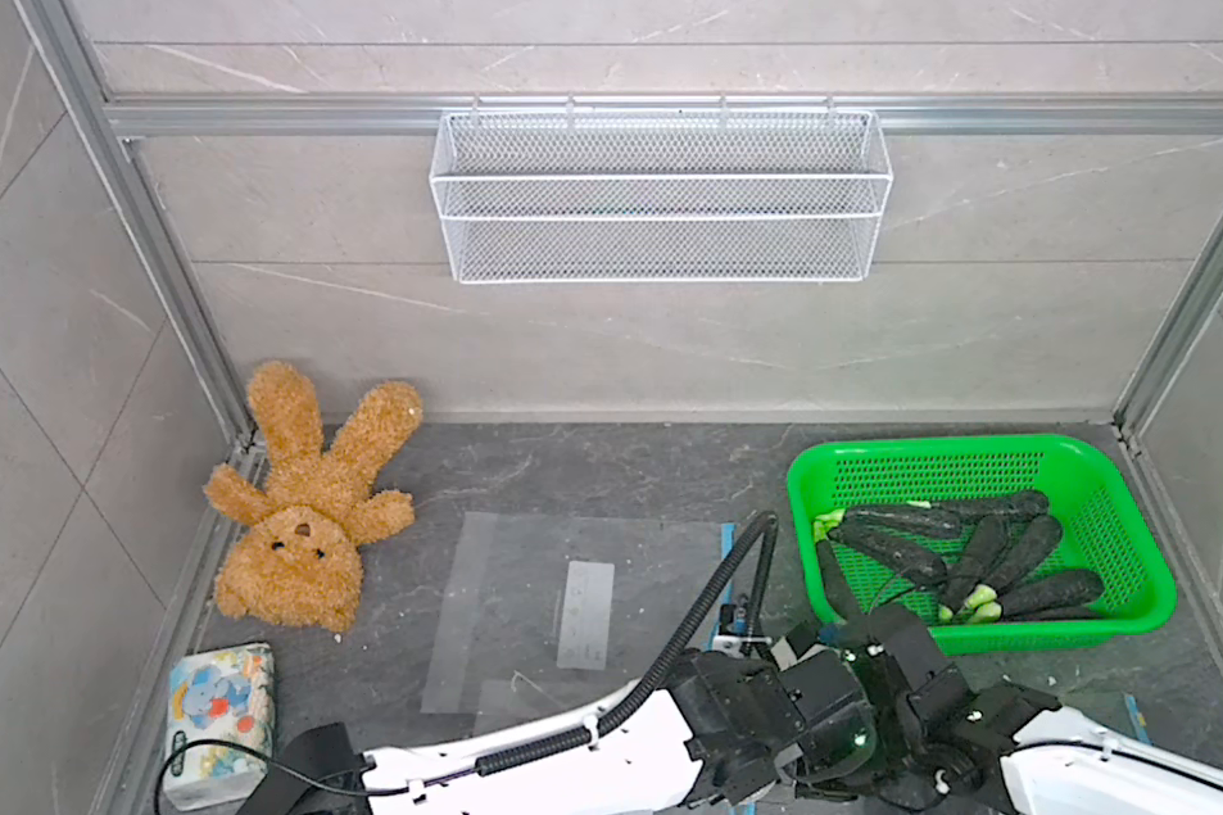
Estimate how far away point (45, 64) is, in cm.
87.1
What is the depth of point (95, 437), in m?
0.957
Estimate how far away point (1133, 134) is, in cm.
97.6
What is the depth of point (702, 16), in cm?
87.1
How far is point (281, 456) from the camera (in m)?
1.080
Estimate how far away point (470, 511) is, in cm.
113.5
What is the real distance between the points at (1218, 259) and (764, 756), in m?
0.882
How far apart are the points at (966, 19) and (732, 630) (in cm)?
61.5
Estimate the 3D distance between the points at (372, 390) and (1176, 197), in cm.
93.1
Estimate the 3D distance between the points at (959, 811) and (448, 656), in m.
0.538
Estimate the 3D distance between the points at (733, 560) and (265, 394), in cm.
70.9
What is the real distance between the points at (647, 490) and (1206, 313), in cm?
70.1
